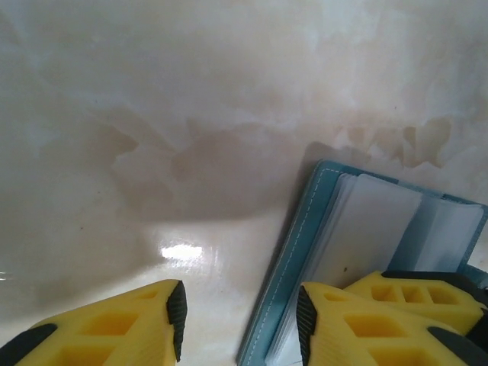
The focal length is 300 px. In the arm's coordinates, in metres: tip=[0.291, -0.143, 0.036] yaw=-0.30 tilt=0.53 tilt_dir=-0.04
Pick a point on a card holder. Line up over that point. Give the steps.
Card holder: at (343, 236)
Going straight down, the gripper lands at: (211, 259)
Offset right in the picture ≈ 0.058 m
Offset up in the picture ≈ 0.000 m
Picture right, in the arm's axes = (cos(yaw), sin(yaw)) = (cos(-0.30), sin(-0.30)) = (0.955, -0.296)
Picture up, in the arm's axes = (-sin(yaw), cos(yaw)) = (0.296, 0.955)
Move = offset right × picture right + offset up × picture up = 0.058 × (0.955, -0.296) + 0.000 × (0.296, 0.955) = (0.055, -0.017) m
New position = tip + move = (0.291, -0.143) + (0.055, -0.017) = (0.346, -0.160) m
Distance to move = √(0.055² + (-0.017)²) = 0.058 m
Lined up before the move (within 0.02 m)? 0.058 ≥ 0.02, so no
